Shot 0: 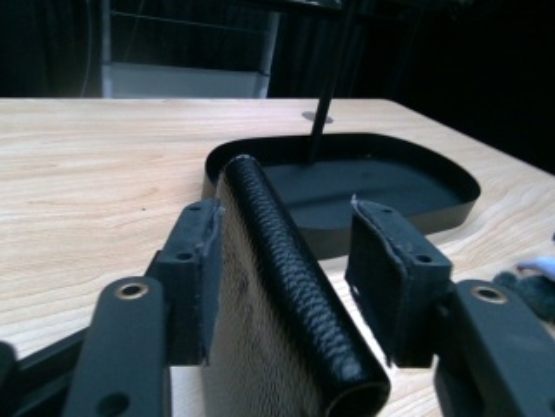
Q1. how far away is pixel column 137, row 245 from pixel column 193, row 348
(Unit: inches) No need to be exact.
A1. approximately 8 inches

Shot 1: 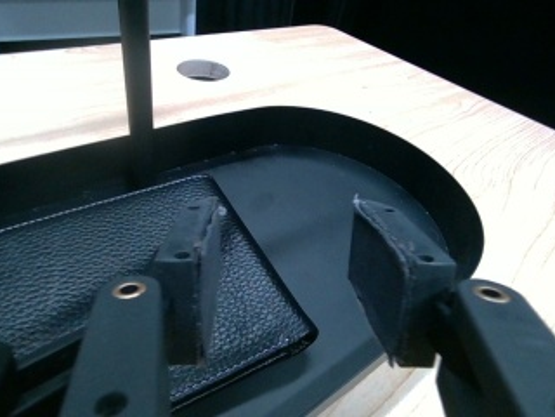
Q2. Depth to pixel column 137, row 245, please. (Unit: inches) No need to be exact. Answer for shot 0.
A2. approximately 10 inches

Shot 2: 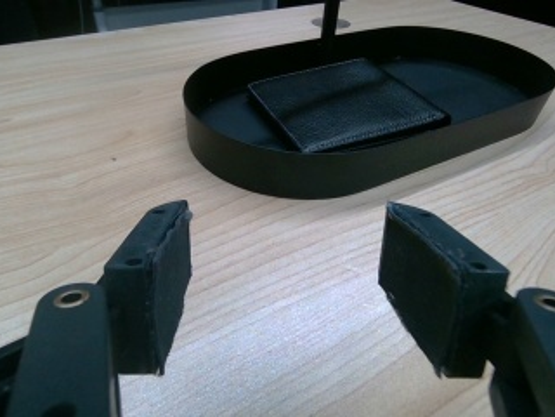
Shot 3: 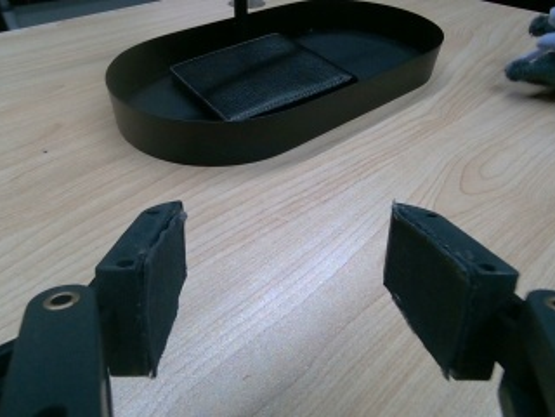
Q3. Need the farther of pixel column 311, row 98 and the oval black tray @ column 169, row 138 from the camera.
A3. pixel column 311, row 98

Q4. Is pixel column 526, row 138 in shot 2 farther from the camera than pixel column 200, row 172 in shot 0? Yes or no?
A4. no

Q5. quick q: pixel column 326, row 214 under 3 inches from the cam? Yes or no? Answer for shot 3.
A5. no

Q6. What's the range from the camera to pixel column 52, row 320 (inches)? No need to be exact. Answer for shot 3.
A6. approximately 2 inches

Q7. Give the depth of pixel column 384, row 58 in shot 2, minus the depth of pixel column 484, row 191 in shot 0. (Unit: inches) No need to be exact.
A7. -4 inches

